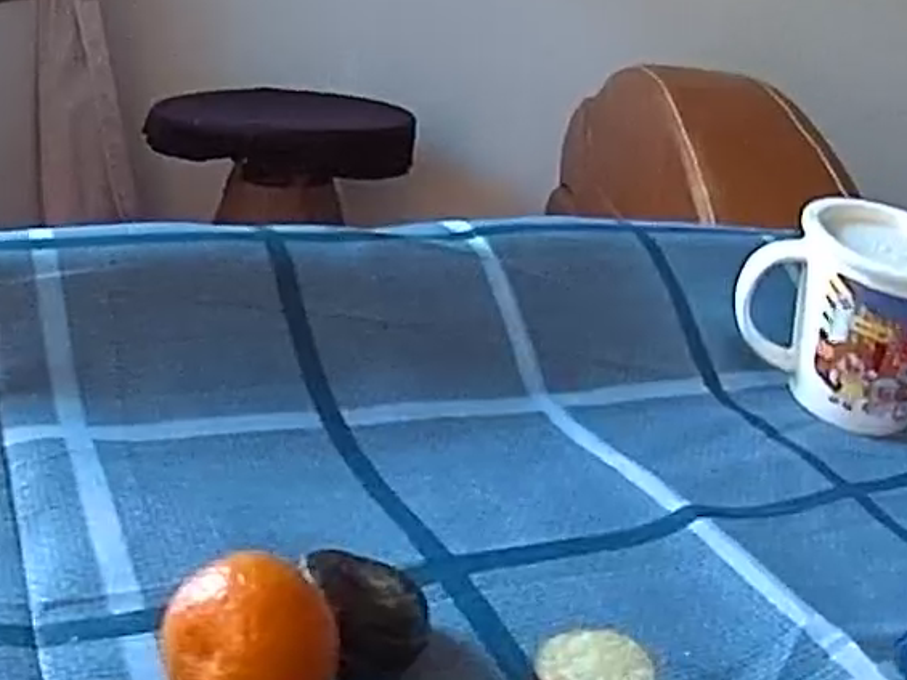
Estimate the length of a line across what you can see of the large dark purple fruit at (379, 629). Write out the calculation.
Real size: about 3.6 cm
Edges: (355, 554), (395, 678)
Size in pixels = sqrt((395 - 355)^2 + (678 - 554)^2) = 130 px
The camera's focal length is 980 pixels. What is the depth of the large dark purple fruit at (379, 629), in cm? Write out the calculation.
Depth = focal length * real size / size in pixels = 980 * 3.6 / 130 = 27.1 cm
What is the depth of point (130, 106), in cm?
246.8
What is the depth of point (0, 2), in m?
1.966
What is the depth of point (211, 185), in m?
2.405
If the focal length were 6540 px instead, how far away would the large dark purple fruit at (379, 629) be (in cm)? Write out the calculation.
Depth = focal length * real size / size in pixels = 6540 * 3.6 / 130 = 181.1 cm
